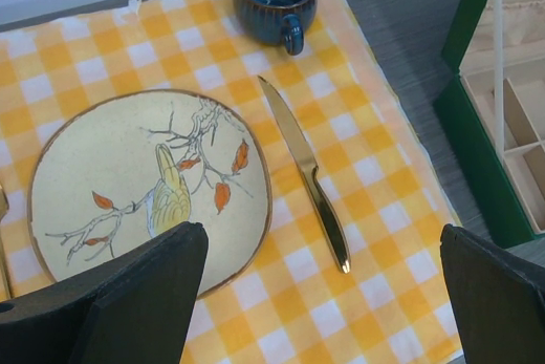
Pushing it toward the image centre, which direction does the plate seen at column 149, row 161 go: left or right?
(A) right
(B) left
Answer: A
Between the plate seen at column 149, row 161 and the image centre, which has the larger pixel x-coordinate, the centre or the object?
(A) the centre
(B) the object
Answer: A
